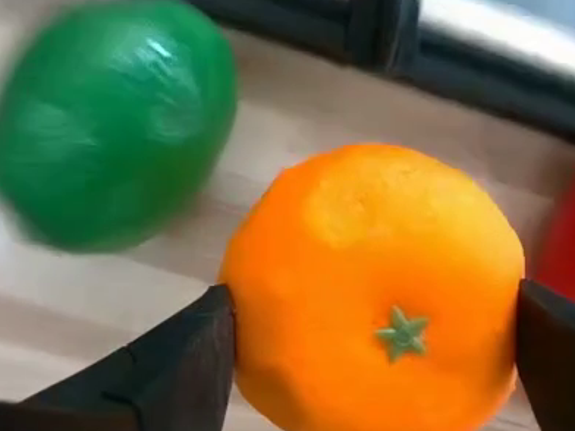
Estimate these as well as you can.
For 'the gripper does not have the green pepper located at column 109, row 119 on its ___ side' to be accurate in the camera view, which word goes in the blank, right or left?
A: right B: left
A: right
Viewing this image upside down (turned, not mirrored), which side of the green pepper located at column 109, row 119 is the orange located at column 373, row 302 on, right or left?
A: left B: right
A: left
In pixel coordinates with the origin at the top-left and y increasing downward, which has the smaller y value: the green pepper located at column 109, row 119 or the orange located at column 373, row 302?
A: the orange B: the green pepper
B: the green pepper
